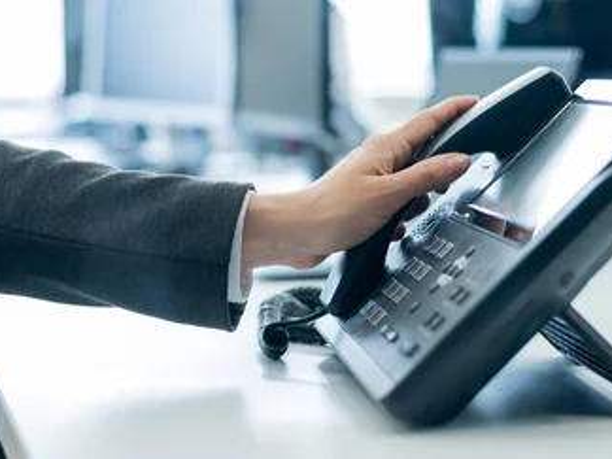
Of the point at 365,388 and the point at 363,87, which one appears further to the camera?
the point at 363,87

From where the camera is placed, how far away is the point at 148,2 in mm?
2304

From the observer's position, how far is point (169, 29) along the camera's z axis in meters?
2.25

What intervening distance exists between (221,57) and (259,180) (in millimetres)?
236

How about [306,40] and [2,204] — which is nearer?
[2,204]

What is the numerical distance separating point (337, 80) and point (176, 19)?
12.9 inches

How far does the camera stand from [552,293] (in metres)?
0.60

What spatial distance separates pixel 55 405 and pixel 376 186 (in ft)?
0.73

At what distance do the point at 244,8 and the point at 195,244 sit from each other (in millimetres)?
1358

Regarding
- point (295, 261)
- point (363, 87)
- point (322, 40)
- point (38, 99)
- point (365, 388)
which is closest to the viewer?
point (365, 388)

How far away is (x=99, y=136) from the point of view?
128 inches

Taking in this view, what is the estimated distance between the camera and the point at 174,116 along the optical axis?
235 cm

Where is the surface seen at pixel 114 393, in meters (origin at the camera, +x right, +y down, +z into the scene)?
(-0.11, 0.09, 0.69)

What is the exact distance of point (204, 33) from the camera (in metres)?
2.17

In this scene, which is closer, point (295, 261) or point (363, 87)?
point (295, 261)

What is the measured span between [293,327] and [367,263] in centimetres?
10

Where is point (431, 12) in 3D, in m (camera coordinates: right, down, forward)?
(0.20, -0.35, 2.02)

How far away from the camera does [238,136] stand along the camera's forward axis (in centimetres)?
286

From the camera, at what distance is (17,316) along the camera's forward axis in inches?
37.4

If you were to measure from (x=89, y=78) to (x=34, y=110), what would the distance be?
31.1 inches

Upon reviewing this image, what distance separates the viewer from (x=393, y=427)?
0.63 metres

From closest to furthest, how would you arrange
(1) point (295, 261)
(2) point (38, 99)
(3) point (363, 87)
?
(1) point (295, 261), (3) point (363, 87), (2) point (38, 99)

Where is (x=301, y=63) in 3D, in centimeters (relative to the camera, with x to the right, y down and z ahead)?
(-1, -25, 186)
